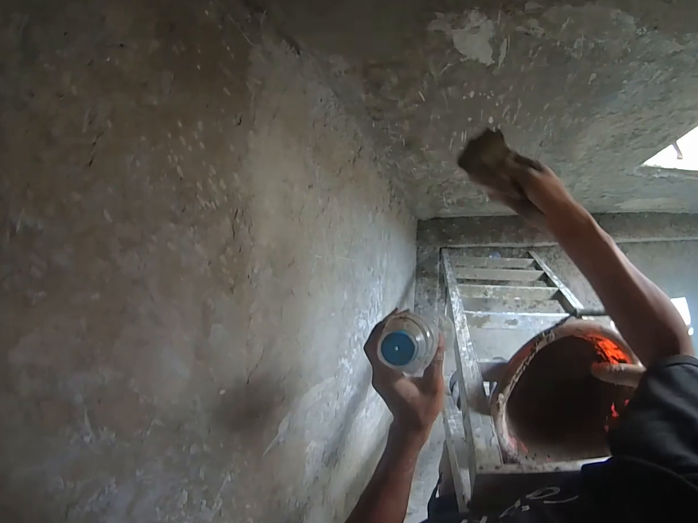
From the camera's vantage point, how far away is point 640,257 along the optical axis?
5.761ft

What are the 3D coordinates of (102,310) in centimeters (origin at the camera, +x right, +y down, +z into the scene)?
(-20.0, 4.0, 23.1)

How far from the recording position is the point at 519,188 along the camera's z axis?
0.402 metres

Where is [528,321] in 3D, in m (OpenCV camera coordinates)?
(0.527, 0.185, 0.944)

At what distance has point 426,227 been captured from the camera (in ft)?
7.163

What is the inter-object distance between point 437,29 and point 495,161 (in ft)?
0.818

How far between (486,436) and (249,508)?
36.4 cm

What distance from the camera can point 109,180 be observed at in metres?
0.232

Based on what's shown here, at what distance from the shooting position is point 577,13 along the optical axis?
344 mm

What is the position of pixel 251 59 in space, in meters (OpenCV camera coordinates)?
(-0.135, -0.259, 0.396)

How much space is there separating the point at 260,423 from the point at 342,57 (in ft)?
1.996

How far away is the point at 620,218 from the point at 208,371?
2.361m

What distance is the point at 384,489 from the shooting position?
0.369 meters

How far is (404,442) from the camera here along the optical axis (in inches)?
14.46

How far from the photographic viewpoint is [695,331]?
153.4cm

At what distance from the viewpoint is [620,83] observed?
48.6cm

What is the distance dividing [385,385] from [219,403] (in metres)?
0.199
